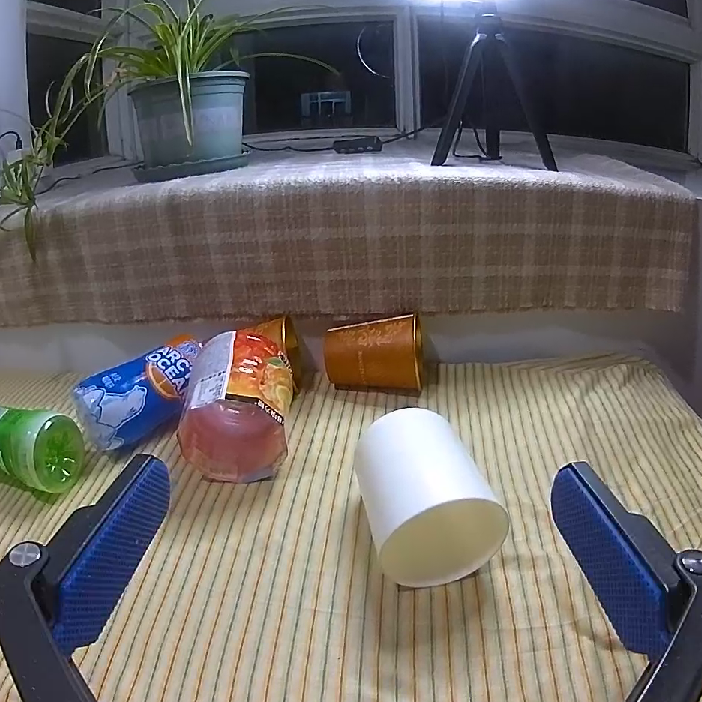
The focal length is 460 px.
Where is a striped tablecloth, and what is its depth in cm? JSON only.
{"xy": [279, 628], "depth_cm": 22.3}
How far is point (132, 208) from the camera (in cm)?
40.4
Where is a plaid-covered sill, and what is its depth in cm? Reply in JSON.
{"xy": [309, 246], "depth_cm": 42.2}
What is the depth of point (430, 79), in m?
1.040
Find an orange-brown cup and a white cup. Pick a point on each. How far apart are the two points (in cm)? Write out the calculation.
Orange-brown cup: pixel (374, 360), depth ≈ 41.8 cm
White cup: pixel (429, 497), depth ≈ 22.6 cm
Gap in the image plane ≈ 6.0 cm
Depth gap = 41.8 - 22.6 = 19.2 cm
Distance = √(gap in the image plane² + depth gap²) = √(6.0² + 19.2²) = 20.1 cm
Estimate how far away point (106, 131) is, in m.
1.017
